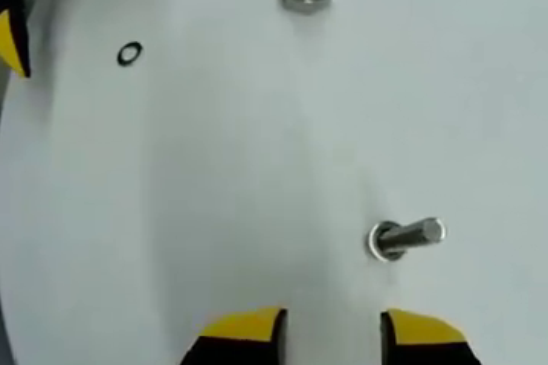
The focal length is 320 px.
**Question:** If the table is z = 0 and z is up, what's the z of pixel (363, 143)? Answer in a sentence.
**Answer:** Relative to the table, the height of pixel (363, 143) is 0.000 m.

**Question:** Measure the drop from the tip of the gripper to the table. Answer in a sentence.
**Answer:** To bring its tips level with the table, the hand must descend 0.021 m.

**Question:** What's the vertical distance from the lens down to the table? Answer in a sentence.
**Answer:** The camera is 0.157 m above the table.

